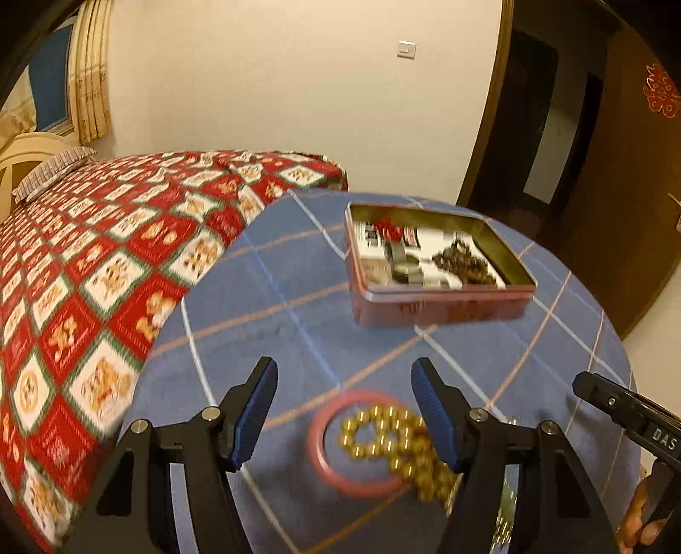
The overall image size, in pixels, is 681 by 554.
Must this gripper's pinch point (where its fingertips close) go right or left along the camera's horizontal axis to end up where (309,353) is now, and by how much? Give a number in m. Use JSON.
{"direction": "left", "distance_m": 0.027}

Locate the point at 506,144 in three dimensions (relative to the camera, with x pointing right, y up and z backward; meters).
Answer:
(1.818, 1.658, -2.137)

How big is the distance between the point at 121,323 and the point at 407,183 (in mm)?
1465

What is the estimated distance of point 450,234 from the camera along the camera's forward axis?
34.8 centimetres

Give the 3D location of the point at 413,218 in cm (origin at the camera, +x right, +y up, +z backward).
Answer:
(9.3, 9.8, -32.7)

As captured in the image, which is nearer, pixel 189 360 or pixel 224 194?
pixel 189 360

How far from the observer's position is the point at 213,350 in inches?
7.33

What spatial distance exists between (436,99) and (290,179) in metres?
1.094

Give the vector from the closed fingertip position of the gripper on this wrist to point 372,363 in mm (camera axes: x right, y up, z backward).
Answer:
(24, -21, -74)

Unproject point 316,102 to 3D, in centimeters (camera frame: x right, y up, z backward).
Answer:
(-14.6, 104.7, -115.8)

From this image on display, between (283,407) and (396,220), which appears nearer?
(283,407)

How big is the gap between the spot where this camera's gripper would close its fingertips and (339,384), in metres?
0.068

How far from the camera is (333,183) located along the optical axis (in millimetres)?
544

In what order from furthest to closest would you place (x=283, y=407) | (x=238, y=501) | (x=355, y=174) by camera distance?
(x=355, y=174) > (x=283, y=407) > (x=238, y=501)

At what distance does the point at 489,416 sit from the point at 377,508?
0.369 ft

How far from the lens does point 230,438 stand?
65 millimetres

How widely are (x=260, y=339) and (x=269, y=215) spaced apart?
0.189 metres

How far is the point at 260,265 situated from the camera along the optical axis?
26.4cm

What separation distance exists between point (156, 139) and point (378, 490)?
2.504m

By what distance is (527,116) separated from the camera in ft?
5.944

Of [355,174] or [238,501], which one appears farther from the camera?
[355,174]

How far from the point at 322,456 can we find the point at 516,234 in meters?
0.460

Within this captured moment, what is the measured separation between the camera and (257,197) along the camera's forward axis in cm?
37.8

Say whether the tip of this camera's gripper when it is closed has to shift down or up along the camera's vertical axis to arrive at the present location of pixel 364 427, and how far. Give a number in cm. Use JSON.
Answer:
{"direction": "down", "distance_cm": 5.9}

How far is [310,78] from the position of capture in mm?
1058

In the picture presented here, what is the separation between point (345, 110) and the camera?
115.7cm

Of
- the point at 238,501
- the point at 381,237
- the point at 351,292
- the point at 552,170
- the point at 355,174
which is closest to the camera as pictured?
the point at 238,501
